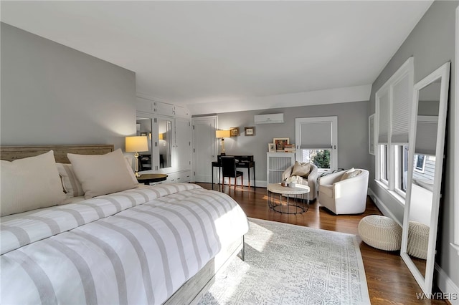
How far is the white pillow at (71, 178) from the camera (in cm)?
209.2
